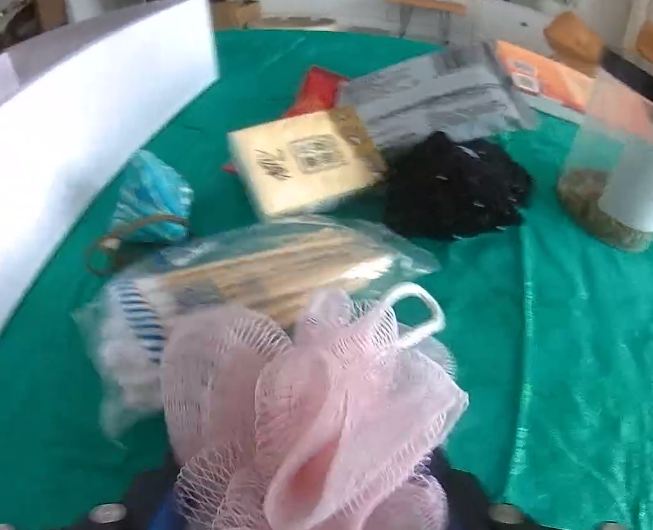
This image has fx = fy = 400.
**Who's farther from the camera here, point (72, 102) or point (202, 52)?**
point (202, 52)

**How much distance separates the camera from point (10, 427)? (Unit: cm) Roughly is fine. Digits only.**
14

**So how far away from us is point (545, 245) in this picture? (Unit: cm) Roughly is fine. Digits only.**
22

**which one closer to camera, point (537, 76) or point (197, 351)?**
point (197, 351)

**distance camera point (94, 118)
(Unit: cm) Roughly is fine. Digits only.**
21

**how far is it point (10, 427) to point (72, 102)
(Unit: cm) Roughly is fine. Digits only.**
18

**Could you work out the distance between point (545, 245) and point (537, 76)? (Unit: cm) Roughly is fine. Digits only.**
29

